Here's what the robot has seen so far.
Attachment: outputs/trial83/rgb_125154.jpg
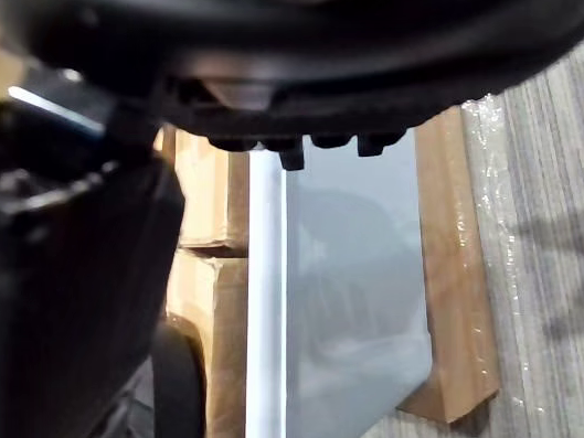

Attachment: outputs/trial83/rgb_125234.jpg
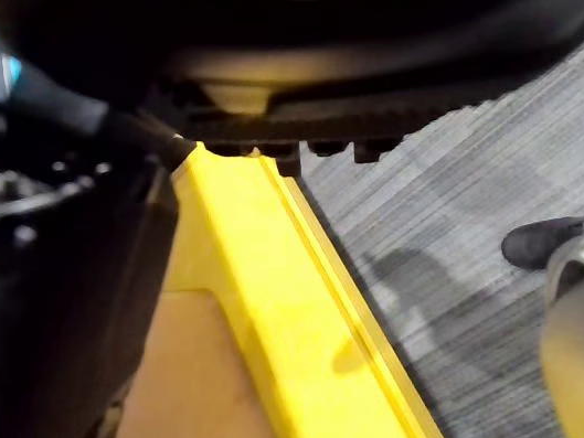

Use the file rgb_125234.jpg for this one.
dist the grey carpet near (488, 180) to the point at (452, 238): 115mm
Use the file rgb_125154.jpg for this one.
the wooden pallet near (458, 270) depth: 553mm
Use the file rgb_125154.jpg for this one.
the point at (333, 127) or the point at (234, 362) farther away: The point at (234, 362)
